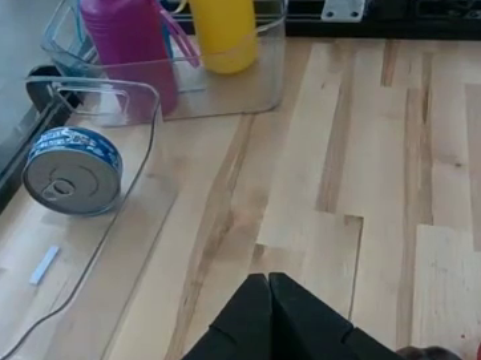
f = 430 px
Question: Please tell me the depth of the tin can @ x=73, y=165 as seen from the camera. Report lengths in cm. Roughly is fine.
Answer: Roughly 37 cm from the viewpoint.

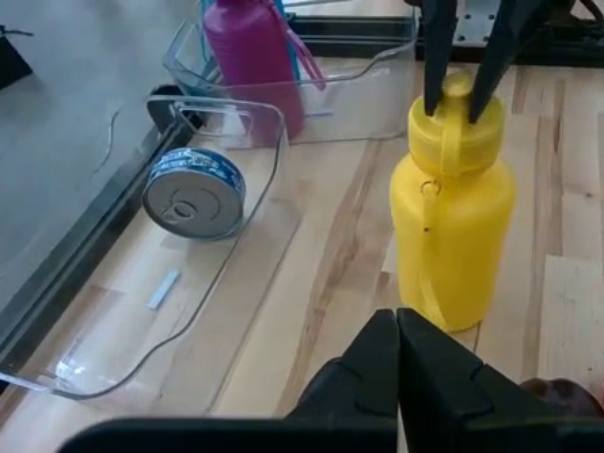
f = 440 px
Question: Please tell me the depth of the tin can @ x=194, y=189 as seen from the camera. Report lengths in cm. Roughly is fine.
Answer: Roughly 37 cm from the viewpoint.

